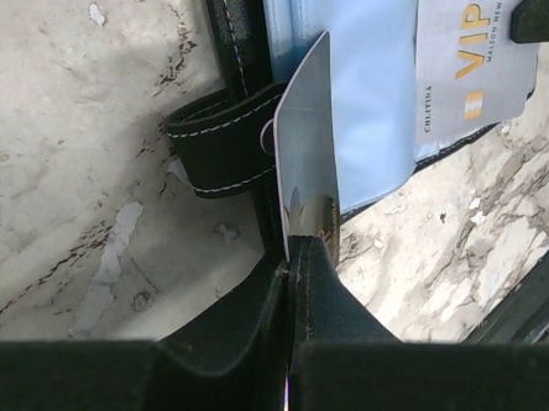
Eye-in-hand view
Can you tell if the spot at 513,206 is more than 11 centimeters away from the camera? Yes
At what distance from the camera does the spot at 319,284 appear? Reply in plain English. In camera coordinates, the spot at 319,284 has a depth of 10.6 centimeters.
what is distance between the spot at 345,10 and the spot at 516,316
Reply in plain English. The actual distance between the spot at 345,10 and the spot at 516,316 is close to 25.3 centimeters.
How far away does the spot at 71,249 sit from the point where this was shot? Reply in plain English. The distance from the camera to the spot at 71,249 comes out to 13.3 centimeters.
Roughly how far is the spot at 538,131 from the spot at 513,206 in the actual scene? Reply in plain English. The spot at 538,131 and the spot at 513,206 sit about 4.1 centimeters from each other.
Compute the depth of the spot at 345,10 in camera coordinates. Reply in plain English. The camera sees the spot at 345,10 at a depth of 14.5 centimeters.
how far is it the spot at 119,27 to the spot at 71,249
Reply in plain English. The straight-line distance between the spot at 119,27 and the spot at 71,249 is 5.4 centimeters.
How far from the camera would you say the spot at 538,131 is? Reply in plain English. The z-distance from the camera to the spot at 538,131 is 26.4 centimeters.
